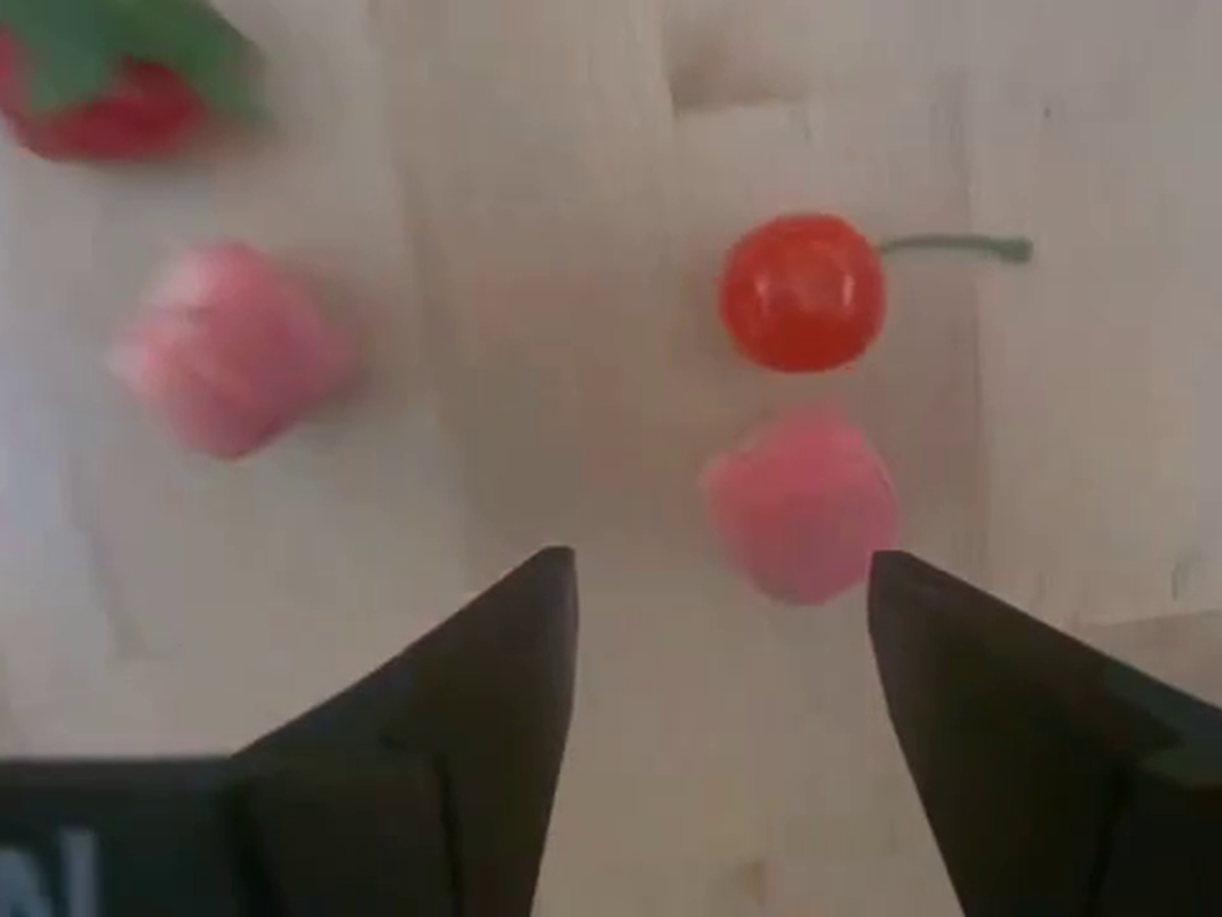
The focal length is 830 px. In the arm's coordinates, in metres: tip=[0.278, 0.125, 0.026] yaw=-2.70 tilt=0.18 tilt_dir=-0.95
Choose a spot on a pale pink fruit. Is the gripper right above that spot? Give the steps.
Pale pink fruit: pixel (800, 487)
Spot straight below the gripper: (728, 529)
Gap right in the image ≈ 0.012 m
Gap up in the image ≈ 0.009 m
Image right, in the arm's axes = (cos(yaw), sin(yaw)) = (cos(-2.70), sin(-2.70)) = (-0.904, -0.427)
Image up, in the arm's axes = (-sin(yaw), cos(yaw)) = (0.427, -0.904)
Move = gap right * image right + gap up * image up = 0.012 * (-0.904, -0.427) + 0.009 * (0.427, -0.904) = (-0.007, -0.013) m
New position = tip + move = (0.278, 0.125) + (-0.007, -0.013) = (0.271, 0.112) m
Length of the move = sqrt((-0.007)^2 + (-0.013)^2) = 0.015 m
Lined up (within 0.02 m)? 0.015 < 0.02, so yes
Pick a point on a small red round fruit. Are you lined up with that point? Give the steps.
Small red round fruit: pixel (800, 289)
Spot straight below the gripper: (728, 529)
Gap right in the image ≈ 0.010 m
Gap up in the image ≈ 0.040 m
Image right, in the arm's axes = (cos(yaw), sin(yaw)) = (cos(-2.70), sin(-2.70)) = (-0.904, -0.427)
Image up, in the arm's axes = (-sin(yaw), cos(yaw)) = (0.427, -0.904)
Move = gap right * image right + gap up * image up = 0.010 * (-0.904, -0.427) + 0.040 * (0.427, -0.904) = (0.008, -0.040) m
New position = tip + move = (0.278, 0.125) + (0.008, -0.040) = (0.286, 0.085) m
Length of the move = sqrt(0.008^2 + (-0.040)^2) = 0.041 m
Lined up (within 0.02 m)? 0.041 >= 0.02, so no
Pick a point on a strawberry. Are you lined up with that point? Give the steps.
Strawberry: pixel (105, 75)
Spot straight below the gripper: (728, 529)
Gap right in the image ≈ -0.083 m
Gap up in the image ≈ 0.067 m
Image right, in the arm's axes = (cos(yaw), sin(yaw)) = (cos(-2.70), sin(-2.70)) = (-0.904, -0.427)
Image up, in the arm's axes = (-sin(yaw), cos(yaw)) = (0.427, -0.904)
Move = gap right * image right + gap up * image up = -0.083 * (-0.904, -0.427) + 0.067 * (0.427, -0.904) = (0.104, -0.025) m
New position = tip + move = (0.278, 0.125) + (0.104, -0.025) = (0.382, 0.100) m
Length of the move = sqrt(0.104^2 + (-0.025)^2) = 0.107 m
Lined up (within 0.02 m)? 0.107 >= 0.02, so no
